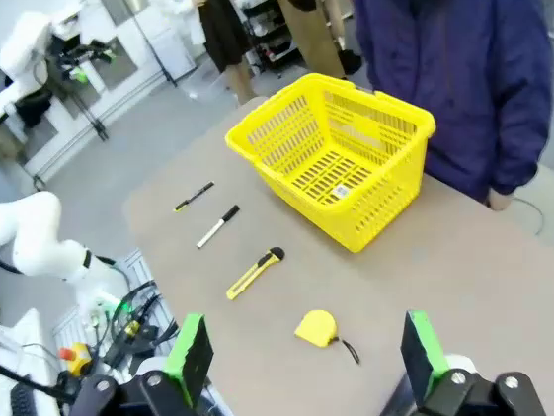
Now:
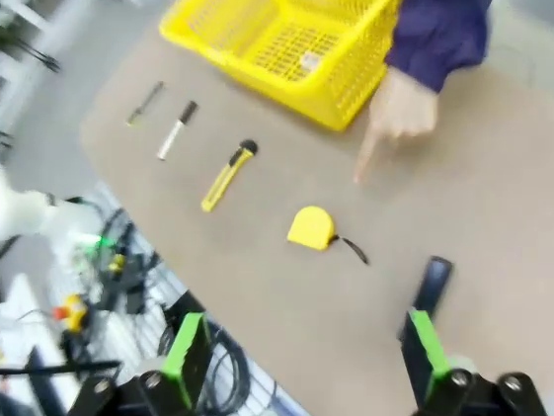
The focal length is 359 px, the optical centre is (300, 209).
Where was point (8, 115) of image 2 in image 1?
[49, 164]
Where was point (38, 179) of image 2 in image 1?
[63, 234]
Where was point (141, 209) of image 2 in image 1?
[171, 285]
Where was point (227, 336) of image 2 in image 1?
[220, 413]
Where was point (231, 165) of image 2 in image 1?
[259, 265]
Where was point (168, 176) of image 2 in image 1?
[201, 262]
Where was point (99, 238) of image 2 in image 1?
[120, 302]
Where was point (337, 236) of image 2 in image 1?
[337, 338]
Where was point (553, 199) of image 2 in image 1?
[528, 324]
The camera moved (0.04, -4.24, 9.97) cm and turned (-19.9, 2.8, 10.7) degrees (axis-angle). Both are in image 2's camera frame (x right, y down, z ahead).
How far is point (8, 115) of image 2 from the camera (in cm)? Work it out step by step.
In image 1: (49, 164)
Lens distortion: too large to triangulate
Depth ≈ 311.8 cm
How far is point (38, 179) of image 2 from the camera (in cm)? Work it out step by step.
In image 1: (63, 234)
Lens distortion: too large to triangulate
Depth ≈ 255.3 cm
